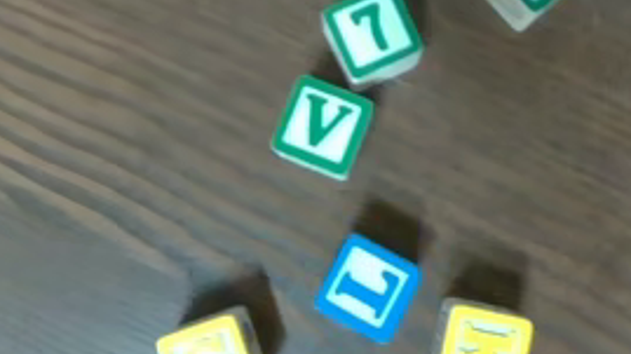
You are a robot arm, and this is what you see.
teleop here, will the green cube at <329, 113> fit between the pads at 5 cm open?
Yes.
Planning a pinch grasp on the blue cube at <367, 296>: how wide is it? Tell me briefly.
It's about 3.0 cm across.
Could you estimate how far the blue cube at <367, 296> is from the camera? Tell me briefly.
I'd estimate 27.3 cm.
